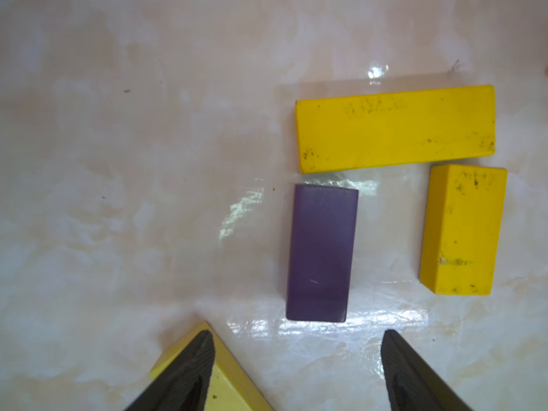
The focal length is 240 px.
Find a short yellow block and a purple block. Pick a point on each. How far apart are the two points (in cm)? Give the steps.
Short yellow block: at (463, 228), depth: about 11.2 cm
Purple block: at (318, 252), depth: about 10.8 cm
Gap across the image: about 7.0 cm
Depth gap = 11.2 - 10.8 = 0.4 cm
Total distance = sqrt(gap across the image^2 + depth gap^2) = sqrt(7.0^2 + 0.4^2) = 7.0 cm
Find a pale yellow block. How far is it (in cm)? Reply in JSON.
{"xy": [229, 395], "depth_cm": 11.3}
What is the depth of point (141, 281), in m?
0.12
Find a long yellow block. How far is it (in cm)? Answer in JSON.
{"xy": [396, 127], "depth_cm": 10.4}
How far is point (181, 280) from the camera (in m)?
0.12
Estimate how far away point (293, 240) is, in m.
0.11
